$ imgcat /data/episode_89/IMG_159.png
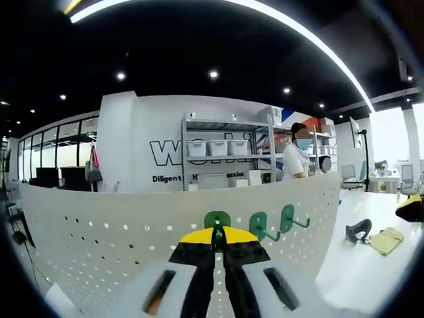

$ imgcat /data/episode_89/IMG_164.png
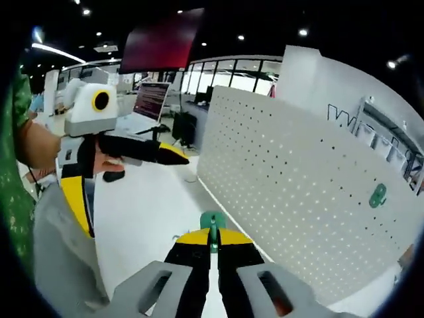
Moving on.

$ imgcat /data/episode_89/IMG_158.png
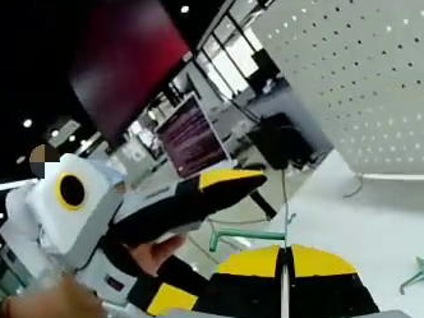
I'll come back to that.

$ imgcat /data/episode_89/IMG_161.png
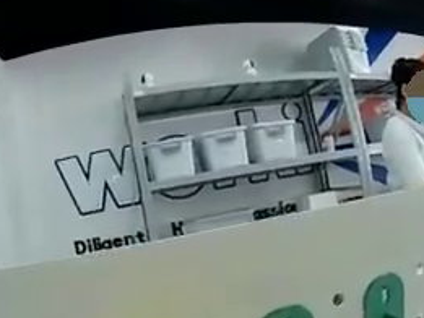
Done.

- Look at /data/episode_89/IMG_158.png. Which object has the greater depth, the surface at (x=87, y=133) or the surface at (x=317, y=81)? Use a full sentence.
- Ranking the surface at (x=87, y=133) and the surface at (x=317, y=81) by depth, the farther comes out as the surface at (x=87, y=133).
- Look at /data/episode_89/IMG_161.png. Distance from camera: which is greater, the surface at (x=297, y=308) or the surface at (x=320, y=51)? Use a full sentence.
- Of the surface at (x=297, y=308) and the surface at (x=320, y=51), the one with the larger depth is the surface at (x=320, y=51).
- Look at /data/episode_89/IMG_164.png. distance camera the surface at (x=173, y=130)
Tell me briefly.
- The surface at (x=173, y=130) sits 274 centimeters from the camera.
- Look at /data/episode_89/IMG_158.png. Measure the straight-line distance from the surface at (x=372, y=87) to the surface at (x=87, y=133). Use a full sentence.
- Measured point to point, the surface at (x=372, y=87) and the surface at (x=87, y=133) are 633 centimeters apart.
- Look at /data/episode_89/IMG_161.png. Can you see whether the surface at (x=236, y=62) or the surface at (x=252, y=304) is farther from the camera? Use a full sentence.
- When the surface at (x=236, y=62) and the surface at (x=252, y=304) are compared by camera distance, the farther is the surface at (x=236, y=62).
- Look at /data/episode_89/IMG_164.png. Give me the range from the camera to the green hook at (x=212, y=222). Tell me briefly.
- The depth of the green hook at (x=212, y=222) is 13 centimeters.
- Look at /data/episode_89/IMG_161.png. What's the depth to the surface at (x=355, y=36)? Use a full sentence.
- By my estimate, the surface at (x=355, y=36) is 253 centimeters from the camera.
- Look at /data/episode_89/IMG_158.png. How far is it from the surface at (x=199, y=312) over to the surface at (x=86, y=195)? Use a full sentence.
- As the crow flies, the surface at (x=199, y=312) to the surface at (x=86, y=195) is 16 centimeters.
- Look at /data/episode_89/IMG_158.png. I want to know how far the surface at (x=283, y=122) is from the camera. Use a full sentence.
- The estimated depth of the surface at (x=283, y=122) from the camera is 256 centimeters.
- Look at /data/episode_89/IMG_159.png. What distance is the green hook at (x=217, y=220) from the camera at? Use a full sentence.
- The distance from the camera to the green hook at (x=217, y=220) is 12 centimeters.
